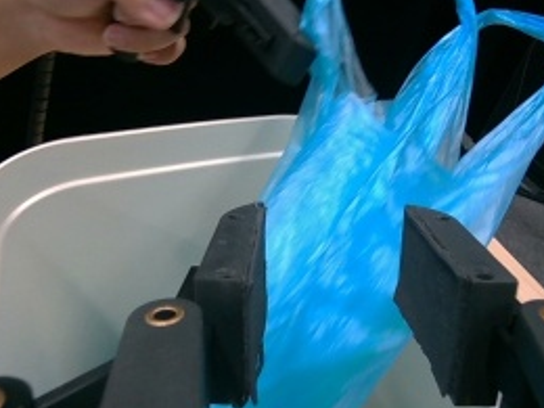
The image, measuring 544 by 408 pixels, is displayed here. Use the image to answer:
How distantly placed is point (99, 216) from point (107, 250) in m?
0.021

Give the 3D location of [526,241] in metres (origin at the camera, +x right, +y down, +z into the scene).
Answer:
(0.887, 0.131, 1.534)

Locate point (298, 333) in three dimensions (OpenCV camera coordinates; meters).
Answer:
(0.009, 0.044, 0.153)

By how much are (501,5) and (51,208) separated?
163.5cm

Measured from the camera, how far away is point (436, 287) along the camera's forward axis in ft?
0.269

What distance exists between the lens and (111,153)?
0.696ft

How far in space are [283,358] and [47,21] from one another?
248mm

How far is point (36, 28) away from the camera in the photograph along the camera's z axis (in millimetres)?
286

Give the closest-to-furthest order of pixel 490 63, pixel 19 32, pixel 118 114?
pixel 19 32
pixel 118 114
pixel 490 63

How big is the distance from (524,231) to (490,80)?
557 millimetres

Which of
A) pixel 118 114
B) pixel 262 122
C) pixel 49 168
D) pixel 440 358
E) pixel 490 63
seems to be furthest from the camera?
pixel 490 63

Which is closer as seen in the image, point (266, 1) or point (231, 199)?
point (266, 1)

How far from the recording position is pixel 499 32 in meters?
1.503

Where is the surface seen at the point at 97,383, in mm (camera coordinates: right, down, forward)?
(-26, 27, 68)

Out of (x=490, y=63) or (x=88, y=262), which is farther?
(x=490, y=63)

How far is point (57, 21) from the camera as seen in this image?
0.912 ft

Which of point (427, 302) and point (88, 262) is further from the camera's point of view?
point (88, 262)

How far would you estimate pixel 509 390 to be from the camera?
68 mm

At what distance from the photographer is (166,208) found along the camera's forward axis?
0.237 metres

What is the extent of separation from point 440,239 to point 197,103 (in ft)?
4.385

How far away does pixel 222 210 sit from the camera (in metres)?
0.250

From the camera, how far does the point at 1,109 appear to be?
1238 millimetres

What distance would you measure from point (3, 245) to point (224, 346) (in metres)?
0.140
